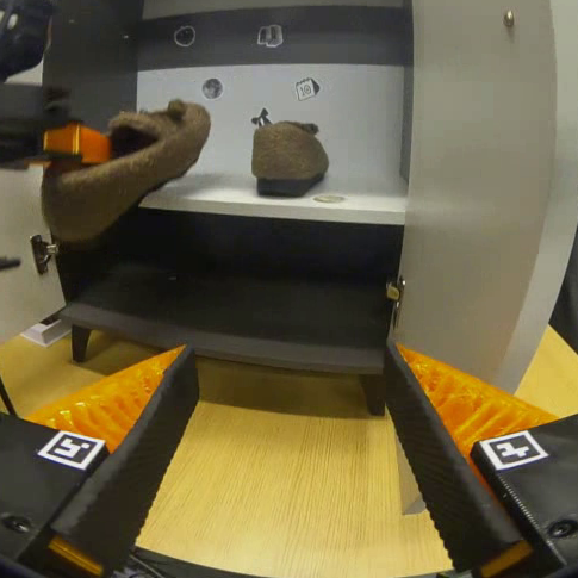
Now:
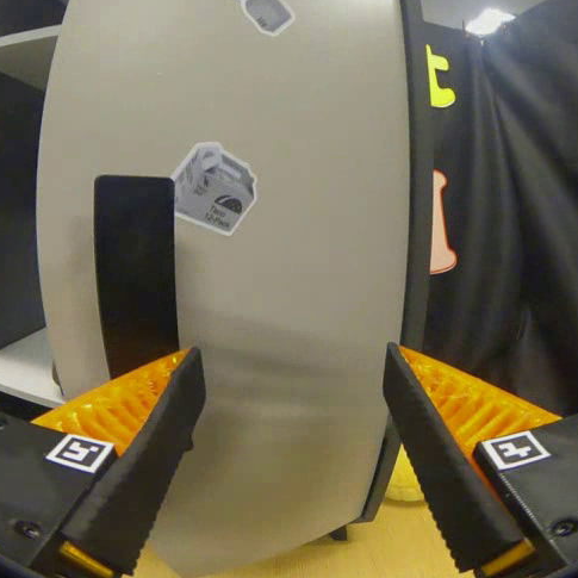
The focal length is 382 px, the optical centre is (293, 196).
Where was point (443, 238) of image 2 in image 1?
hidden
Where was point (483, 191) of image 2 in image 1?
hidden
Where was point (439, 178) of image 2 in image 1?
hidden
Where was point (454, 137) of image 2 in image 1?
hidden
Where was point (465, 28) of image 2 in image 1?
out of view
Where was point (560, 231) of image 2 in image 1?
out of view
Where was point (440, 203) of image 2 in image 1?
hidden
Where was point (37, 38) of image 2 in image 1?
out of view
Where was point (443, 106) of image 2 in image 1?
hidden
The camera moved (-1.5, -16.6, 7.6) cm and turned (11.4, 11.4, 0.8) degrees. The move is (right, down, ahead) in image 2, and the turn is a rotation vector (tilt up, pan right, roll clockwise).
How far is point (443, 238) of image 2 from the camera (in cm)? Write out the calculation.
Match in image 1: hidden, so can't triangulate
Estimated depth ≈ 101.8 cm
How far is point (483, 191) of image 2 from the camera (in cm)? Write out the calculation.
Match in image 1: hidden, so can't triangulate
Estimated depth ≈ 107.4 cm
